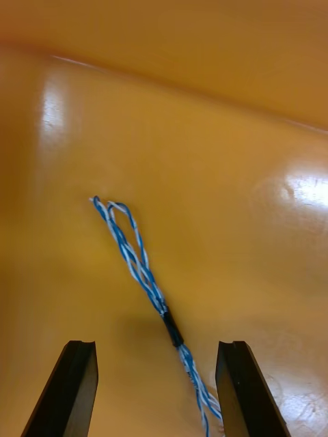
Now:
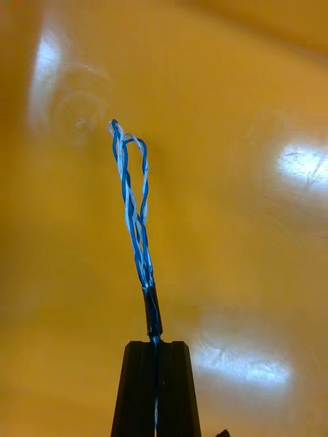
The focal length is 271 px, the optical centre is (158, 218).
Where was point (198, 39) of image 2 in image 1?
[192, 123]
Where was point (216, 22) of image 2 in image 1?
[208, 106]
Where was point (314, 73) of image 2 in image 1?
[309, 143]
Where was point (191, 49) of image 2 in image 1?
[186, 132]
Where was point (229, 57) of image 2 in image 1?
[224, 135]
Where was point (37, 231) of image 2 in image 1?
[47, 312]
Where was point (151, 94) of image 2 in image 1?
[150, 176]
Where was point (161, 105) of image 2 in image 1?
[161, 185]
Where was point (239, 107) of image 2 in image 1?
[238, 180]
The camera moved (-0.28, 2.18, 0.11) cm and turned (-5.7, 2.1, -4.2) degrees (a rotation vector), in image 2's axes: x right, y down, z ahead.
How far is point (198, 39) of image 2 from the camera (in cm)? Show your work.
In image 1: (192, 123)
Lens distortion: small
Without the rotation = (192, 123) rotated by (5.7, -2.1, 4.2) degrees = (191, 95)
Shift in y = 95 - 39 = 56 px
Pixels from centre = 95 - 218 = -123 px
Depth = (focal length * move down - pixels from centre * move ahead) / shift = (271 * 2.18 - (-123) * 0.11) / 56 = (590.78 - (-13.53)) / 56 = 604.31 / 56 = 10.8 cm
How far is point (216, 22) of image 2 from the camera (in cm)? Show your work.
In image 1: (208, 106)
Lens distortion: small
Without the rotation = (208, 106) rotated by (5.7, -2.1, 4.2) degrees = (209, 78)
Shift in y = 78 - 22 = 56 px
Pixels from centre = 78 - 218 = -140 px
Depth = (focal length * move down - pixels from centre * move ahead) / shift = (271 * 2.18 - (-140) * 0.11) / 56 = (590.78 - (-15.4)) / 56 = 606.18 / 56 = 10.8 cm
